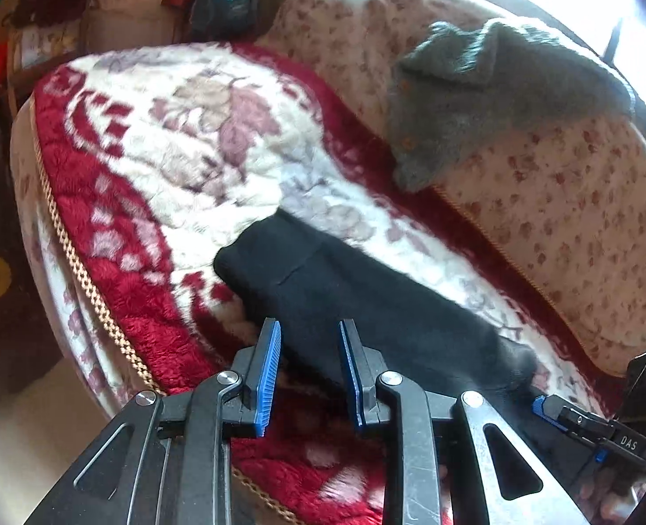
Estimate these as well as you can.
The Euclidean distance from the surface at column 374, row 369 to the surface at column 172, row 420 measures 6.6 centimetres.
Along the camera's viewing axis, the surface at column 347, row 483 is 13.2 centimetres out.
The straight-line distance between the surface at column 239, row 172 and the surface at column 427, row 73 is 39.5 centimetres.
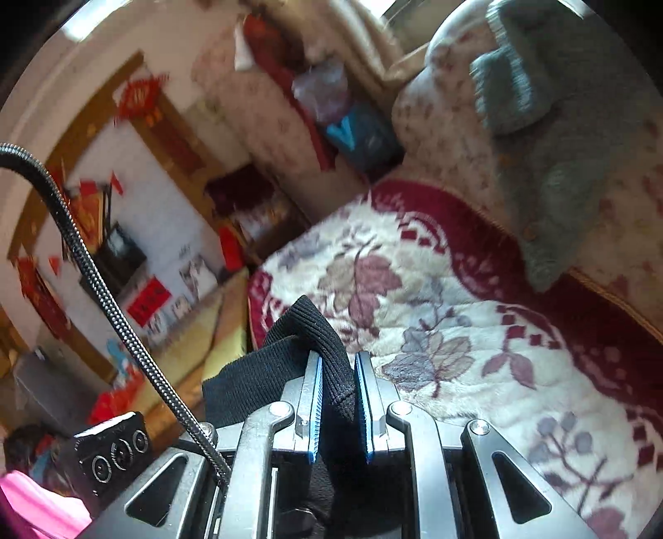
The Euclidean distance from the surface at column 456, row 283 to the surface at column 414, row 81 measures 53.6 centimetres.
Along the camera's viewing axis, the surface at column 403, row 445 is 6.4 centimetres out.
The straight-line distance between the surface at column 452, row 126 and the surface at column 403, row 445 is 56.5 centimetres.
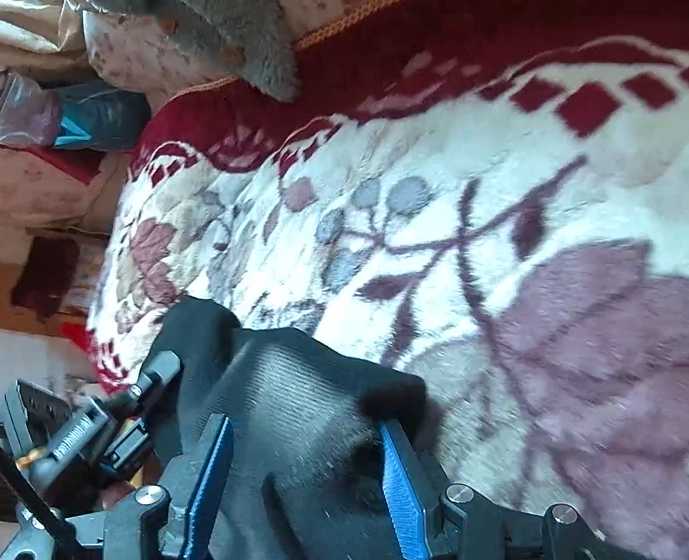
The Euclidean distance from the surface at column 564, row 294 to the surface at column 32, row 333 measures 203.2 centimetres.
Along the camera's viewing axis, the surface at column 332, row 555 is 9.9 centimetres out.
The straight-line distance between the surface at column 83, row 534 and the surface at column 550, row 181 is 17.9 centimetres.
